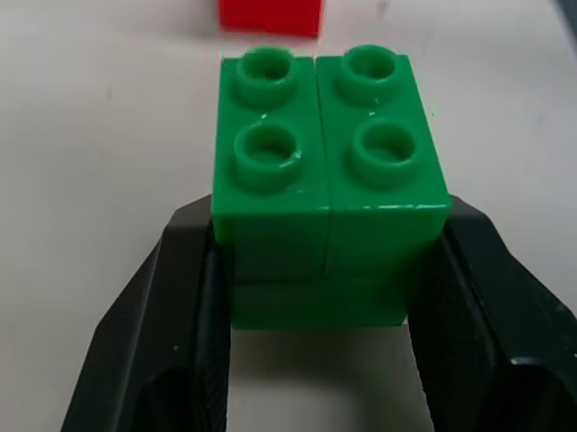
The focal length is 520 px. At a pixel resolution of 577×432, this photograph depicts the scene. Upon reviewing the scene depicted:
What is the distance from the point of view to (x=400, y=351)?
3.53 inches

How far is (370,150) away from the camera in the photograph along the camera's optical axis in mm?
78

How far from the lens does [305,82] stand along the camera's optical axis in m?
0.085

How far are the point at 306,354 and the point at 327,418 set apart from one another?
0.41 inches

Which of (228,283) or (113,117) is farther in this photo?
(113,117)

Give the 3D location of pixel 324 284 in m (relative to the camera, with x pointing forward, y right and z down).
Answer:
(0.085, 0.006, 0.011)

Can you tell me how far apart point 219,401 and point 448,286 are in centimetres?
3.7

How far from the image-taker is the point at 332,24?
154mm

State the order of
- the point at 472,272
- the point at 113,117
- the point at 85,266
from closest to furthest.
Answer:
the point at 472,272, the point at 85,266, the point at 113,117

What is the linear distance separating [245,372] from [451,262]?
38 mm

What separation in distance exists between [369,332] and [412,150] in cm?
3.4

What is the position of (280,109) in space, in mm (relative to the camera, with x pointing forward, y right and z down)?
(82, -1, -17)

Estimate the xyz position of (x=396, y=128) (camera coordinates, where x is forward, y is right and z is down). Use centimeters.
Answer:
(7.6, 1.6, -1.3)

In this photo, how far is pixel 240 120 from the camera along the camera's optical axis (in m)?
0.081

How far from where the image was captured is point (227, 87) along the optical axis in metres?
0.085

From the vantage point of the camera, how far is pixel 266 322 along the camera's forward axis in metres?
0.095

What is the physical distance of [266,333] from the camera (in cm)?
9.0

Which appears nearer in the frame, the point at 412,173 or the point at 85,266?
the point at 412,173

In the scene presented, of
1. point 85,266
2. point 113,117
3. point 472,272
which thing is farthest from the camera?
point 113,117

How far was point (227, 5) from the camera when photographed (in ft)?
0.466

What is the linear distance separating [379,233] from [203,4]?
0.114 metres

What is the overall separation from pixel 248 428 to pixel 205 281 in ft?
0.097

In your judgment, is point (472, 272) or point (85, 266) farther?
point (85, 266)
